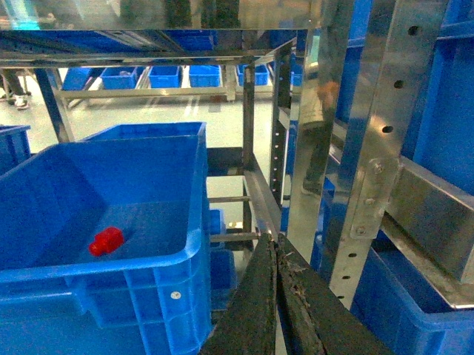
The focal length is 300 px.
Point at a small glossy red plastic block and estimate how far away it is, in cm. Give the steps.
Location: (109, 239)
Opposite edges: (100, 233), (112, 251)
Span in the image = sqrt((112 - 100)**2 + (251 - 233)**2) = 22 px
Physical span ~ 4.2 cm
Distance from the camera = focal length * physical span / span in the image = 300 * 4.2 / 22 = 57.3 cm
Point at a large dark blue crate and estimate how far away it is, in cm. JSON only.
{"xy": [13, 138], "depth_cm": 100.6}
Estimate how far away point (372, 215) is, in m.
0.400
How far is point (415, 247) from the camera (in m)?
0.361
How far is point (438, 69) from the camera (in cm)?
31.6
